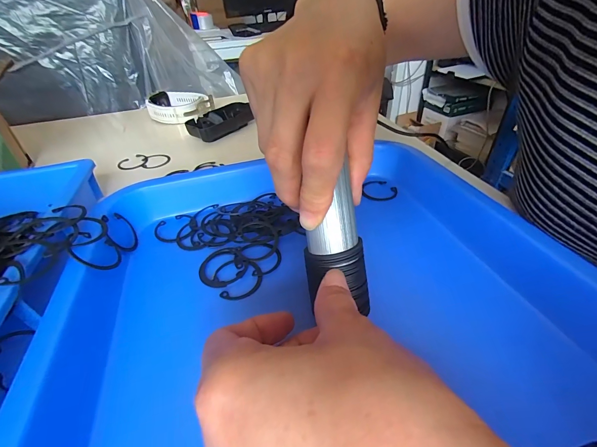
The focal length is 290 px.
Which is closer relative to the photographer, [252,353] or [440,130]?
[252,353]

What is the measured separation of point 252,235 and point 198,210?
7.3 centimetres

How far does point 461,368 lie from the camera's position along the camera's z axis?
7.25 inches

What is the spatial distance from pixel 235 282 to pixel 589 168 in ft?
0.792

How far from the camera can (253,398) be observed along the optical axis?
8.3cm

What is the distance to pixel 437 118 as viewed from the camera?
5.896 feet

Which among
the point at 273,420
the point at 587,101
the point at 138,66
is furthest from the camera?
the point at 138,66

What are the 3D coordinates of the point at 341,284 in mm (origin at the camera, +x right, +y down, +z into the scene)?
(22, 32, 152)

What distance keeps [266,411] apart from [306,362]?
0.054 feet

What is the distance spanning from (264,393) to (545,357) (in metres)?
0.173

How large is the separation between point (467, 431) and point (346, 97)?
124mm

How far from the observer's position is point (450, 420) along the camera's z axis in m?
0.062

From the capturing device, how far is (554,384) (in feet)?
0.509

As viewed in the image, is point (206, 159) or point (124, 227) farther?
point (206, 159)

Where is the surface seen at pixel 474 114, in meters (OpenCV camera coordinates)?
(1.035, -0.640, 1.714)

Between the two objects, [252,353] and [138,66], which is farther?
[138,66]

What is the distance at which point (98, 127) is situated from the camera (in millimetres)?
562

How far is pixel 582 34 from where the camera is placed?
0.572 ft

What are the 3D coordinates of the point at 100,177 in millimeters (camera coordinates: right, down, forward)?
(-244, -57, 360)

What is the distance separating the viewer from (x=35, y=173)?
0.910 feet

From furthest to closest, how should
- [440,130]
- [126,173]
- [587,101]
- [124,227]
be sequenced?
[440,130]
[126,173]
[124,227]
[587,101]

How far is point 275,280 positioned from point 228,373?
0.395 feet

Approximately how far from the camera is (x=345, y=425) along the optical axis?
0.066m
